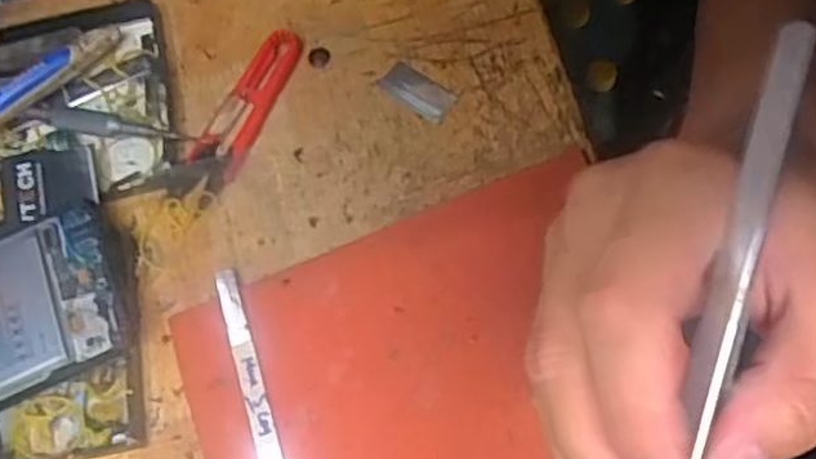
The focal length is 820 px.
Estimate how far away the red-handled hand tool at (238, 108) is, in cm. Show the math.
Edge pixels: (299, 36), (179, 197)
Actual size across the line of sight: about 9.9 cm
Apparent size = sqrt((299 - 179)^2 + (197 - 36)^2) = 201 px
Distance from the camera = focal length * actual size / apparent size = 820 * 9.9 / 201 = 40.4 cm
